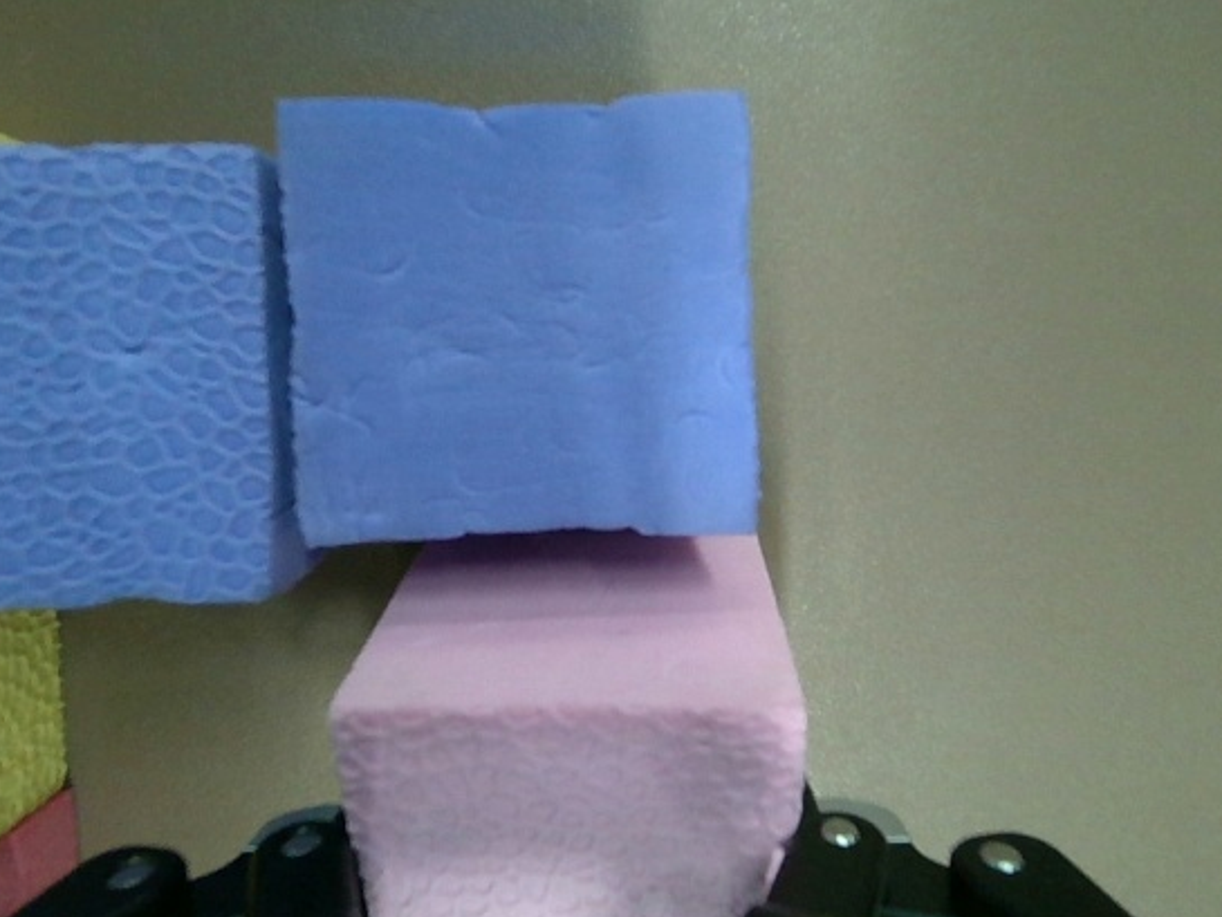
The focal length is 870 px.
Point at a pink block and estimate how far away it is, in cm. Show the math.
Position in the image: (568, 714)
Edge pixels: (337, 749), (803, 749)
Apparent size = 803 − 337 = 466 px
Actual size ≈ 5.7 cm
Distance from the camera = focal length × actual size ÷ apparent size = 870 × 5.7 ÷ 466 = 10.6 cm
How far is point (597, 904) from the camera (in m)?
0.112
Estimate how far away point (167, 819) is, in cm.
17.5
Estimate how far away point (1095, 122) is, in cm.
18.3
